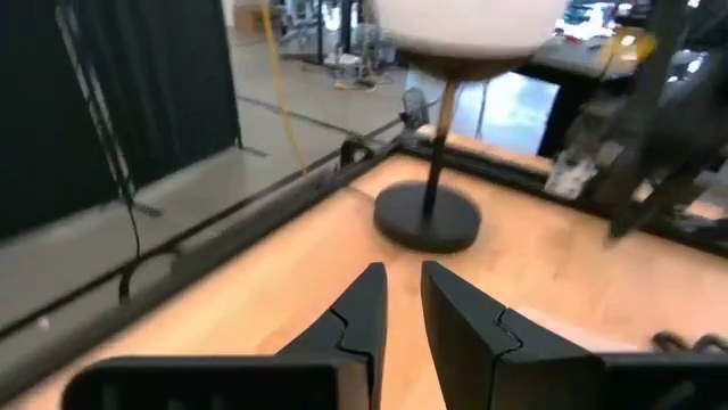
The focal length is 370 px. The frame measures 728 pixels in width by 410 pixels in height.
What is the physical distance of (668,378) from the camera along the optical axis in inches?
1.40

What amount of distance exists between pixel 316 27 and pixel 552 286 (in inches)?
220.06

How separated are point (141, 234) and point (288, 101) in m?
2.23

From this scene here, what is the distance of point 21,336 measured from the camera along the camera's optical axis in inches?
52.51

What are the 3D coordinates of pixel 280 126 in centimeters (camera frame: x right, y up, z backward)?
(-73.6, 69.6, -313.1)

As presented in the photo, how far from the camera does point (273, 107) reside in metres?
3.53

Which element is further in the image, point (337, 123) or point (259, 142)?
point (337, 123)

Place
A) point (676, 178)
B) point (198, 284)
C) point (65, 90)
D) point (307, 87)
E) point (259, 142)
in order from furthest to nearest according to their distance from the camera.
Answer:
point (307, 87)
point (259, 142)
point (65, 90)
point (198, 284)
point (676, 178)

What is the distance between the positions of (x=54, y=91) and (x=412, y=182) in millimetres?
1827

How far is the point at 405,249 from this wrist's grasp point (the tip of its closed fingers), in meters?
0.39

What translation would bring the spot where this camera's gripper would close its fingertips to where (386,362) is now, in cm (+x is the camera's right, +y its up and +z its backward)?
(0.8, -12.6, -23.8)

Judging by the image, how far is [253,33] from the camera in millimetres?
5428

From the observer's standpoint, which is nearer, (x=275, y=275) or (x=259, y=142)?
(x=275, y=275)

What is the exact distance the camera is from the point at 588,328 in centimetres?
39.5

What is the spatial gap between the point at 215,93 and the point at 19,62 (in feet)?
3.33

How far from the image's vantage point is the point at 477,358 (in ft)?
0.22

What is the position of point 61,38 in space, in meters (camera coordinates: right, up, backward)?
(-1.305, 0.730, -1.560)

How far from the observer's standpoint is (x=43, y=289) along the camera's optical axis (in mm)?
1508

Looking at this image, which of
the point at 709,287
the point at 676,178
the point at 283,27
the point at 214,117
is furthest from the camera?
the point at 283,27

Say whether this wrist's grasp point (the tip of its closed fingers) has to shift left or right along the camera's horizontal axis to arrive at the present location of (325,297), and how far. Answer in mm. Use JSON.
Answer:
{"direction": "left", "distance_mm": 56}

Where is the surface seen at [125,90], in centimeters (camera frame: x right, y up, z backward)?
(-123.4, 60.5, -186.6)

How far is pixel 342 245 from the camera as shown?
1.608 feet

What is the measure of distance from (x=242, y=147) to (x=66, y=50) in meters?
1.25

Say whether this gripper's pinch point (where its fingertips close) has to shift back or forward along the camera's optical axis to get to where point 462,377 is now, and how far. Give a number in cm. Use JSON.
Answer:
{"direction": "back", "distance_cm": 3.5}

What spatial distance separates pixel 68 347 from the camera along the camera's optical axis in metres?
0.32

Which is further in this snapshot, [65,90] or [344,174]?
[65,90]

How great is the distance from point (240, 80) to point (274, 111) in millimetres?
1076
